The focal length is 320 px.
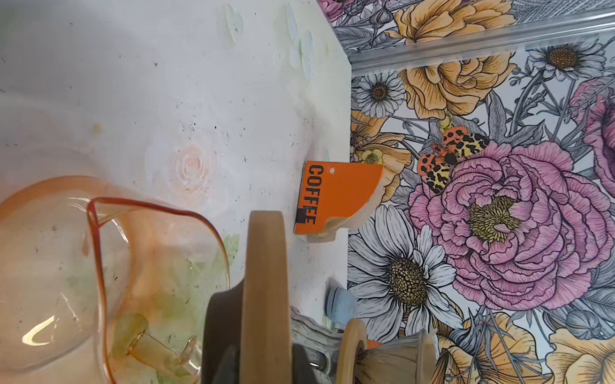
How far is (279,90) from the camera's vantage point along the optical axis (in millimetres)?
421

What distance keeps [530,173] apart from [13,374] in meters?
0.862

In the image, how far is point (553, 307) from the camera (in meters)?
0.712

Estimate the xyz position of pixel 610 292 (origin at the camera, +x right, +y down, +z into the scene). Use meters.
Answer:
(0.563, 0.177, 0.686)

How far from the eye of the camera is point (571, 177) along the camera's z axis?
2.350 feet

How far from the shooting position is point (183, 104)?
249 mm

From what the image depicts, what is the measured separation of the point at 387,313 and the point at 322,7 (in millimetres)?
674

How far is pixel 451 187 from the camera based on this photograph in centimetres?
78.7

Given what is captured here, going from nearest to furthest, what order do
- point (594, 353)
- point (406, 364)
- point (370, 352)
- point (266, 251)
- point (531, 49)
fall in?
point (266, 251) < point (406, 364) < point (370, 352) < point (594, 353) < point (531, 49)

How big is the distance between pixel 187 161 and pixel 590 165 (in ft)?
2.608

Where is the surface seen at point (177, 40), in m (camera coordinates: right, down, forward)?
(-0.106, -0.115, 0.241)

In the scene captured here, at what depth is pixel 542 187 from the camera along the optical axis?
73.1cm

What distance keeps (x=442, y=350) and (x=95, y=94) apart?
83.1cm

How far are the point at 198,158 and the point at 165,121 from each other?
0.044 meters

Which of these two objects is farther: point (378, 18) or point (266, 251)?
point (378, 18)

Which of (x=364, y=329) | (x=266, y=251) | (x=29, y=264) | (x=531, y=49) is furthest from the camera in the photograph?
(x=531, y=49)

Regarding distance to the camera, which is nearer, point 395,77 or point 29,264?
point 29,264

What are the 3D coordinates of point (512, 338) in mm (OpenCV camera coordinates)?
(419, 286, 731)

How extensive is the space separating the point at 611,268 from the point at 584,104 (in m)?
0.303

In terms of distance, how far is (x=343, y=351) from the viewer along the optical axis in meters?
0.332

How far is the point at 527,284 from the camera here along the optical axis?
728 millimetres

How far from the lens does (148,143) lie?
8.48 inches

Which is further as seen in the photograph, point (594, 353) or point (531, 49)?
point (531, 49)
